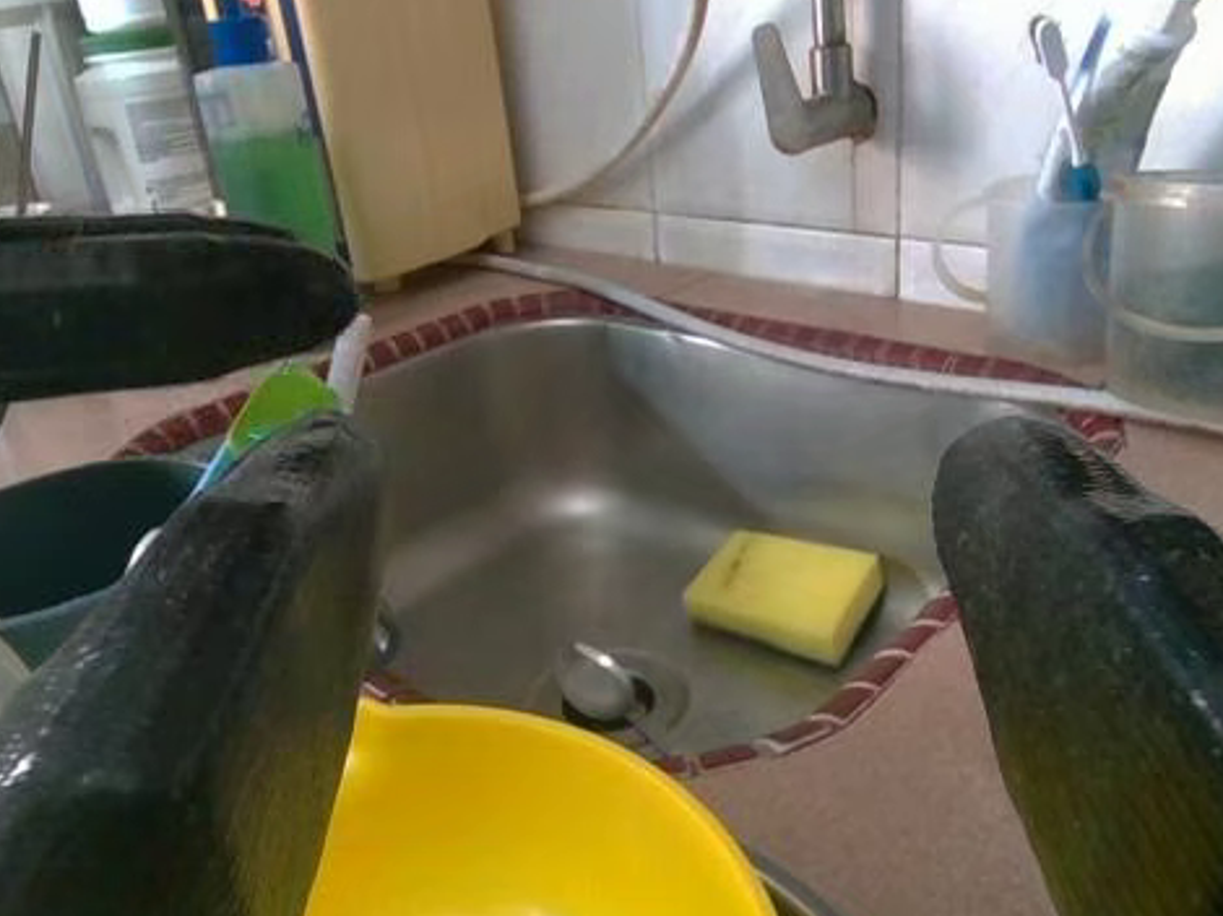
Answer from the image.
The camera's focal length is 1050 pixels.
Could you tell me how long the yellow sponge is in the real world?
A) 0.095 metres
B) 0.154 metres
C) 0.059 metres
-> A) 0.095 metres
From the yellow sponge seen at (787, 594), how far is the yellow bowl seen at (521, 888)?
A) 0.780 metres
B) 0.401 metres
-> B) 0.401 metres
